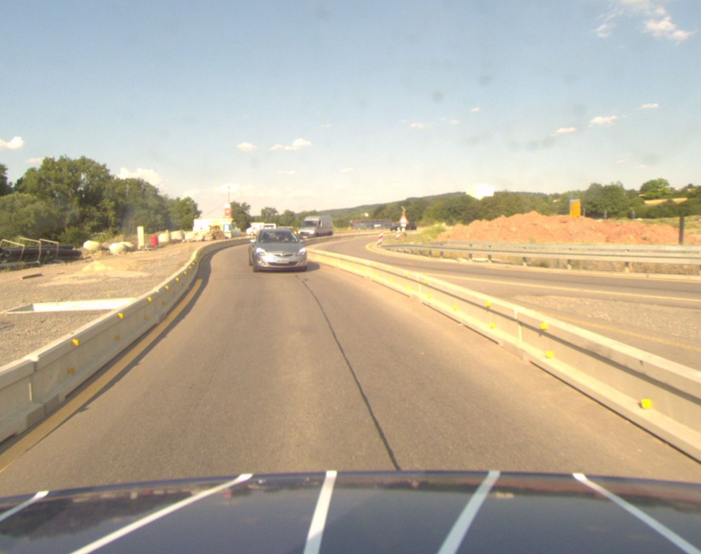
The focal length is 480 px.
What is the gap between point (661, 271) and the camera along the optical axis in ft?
54.9

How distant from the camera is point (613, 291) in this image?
12.0 metres

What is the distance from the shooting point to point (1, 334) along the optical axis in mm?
7792

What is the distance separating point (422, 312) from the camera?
892cm

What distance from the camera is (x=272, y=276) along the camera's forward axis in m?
15.4

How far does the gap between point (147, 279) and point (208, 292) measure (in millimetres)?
4406

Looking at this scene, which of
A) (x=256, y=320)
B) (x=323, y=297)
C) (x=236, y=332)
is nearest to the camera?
(x=236, y=332)

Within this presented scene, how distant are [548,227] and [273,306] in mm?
45077

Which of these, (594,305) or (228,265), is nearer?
(594,305)

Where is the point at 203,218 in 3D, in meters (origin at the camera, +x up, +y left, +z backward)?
(9.65, 24.15, -76.63)

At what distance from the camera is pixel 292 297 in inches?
431

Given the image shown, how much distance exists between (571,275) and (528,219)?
135 ft

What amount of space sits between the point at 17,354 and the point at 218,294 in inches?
209

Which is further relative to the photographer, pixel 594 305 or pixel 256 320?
pixel 594 305

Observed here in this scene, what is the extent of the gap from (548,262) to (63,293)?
17.2 m

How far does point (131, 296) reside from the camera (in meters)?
11.5

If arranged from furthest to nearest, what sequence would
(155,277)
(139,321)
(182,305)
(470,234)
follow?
1. (470,234)
2. (155,277)
3. (182,305)
4. (139,321)

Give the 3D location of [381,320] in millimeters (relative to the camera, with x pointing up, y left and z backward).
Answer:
(-709, -485, -8362)

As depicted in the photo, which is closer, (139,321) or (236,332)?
(139,321)

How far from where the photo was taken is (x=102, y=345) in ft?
18.7

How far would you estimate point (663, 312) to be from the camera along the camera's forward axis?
892 centimetres

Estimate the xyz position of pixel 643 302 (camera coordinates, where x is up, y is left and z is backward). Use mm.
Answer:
(-479, -5841, -10026)

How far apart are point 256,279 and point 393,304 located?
6020 millimetres
